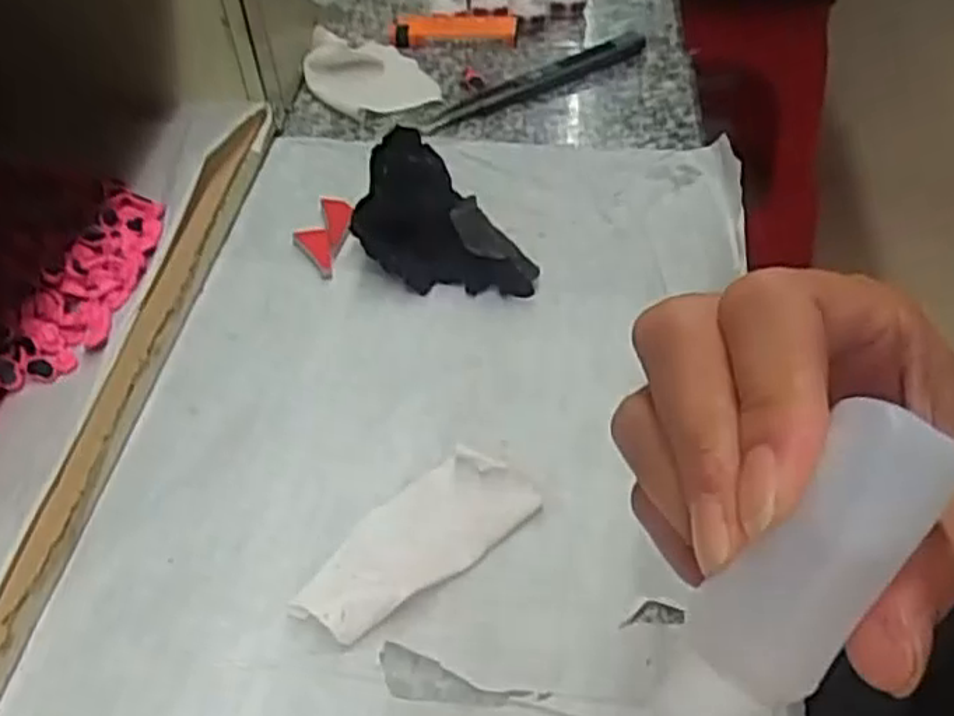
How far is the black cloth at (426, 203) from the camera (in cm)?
39.9
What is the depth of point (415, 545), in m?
0.295
